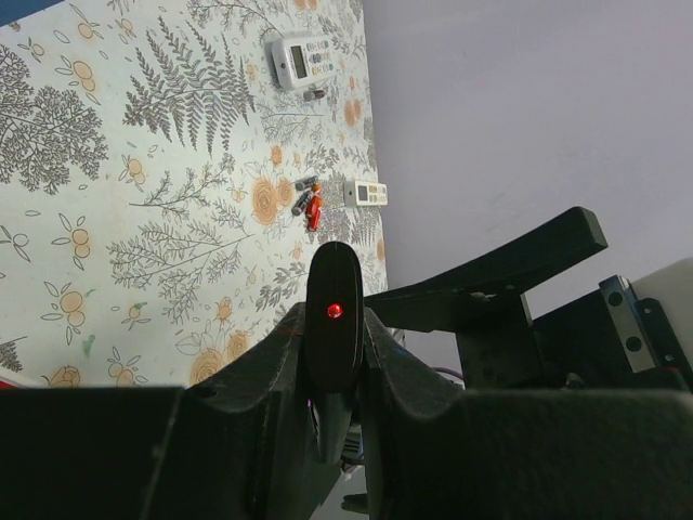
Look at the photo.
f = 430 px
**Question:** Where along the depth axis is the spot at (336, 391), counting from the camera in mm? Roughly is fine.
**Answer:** 98

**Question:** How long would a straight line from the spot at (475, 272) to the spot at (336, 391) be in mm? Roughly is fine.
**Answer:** 124

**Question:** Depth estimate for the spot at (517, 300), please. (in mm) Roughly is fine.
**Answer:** 213

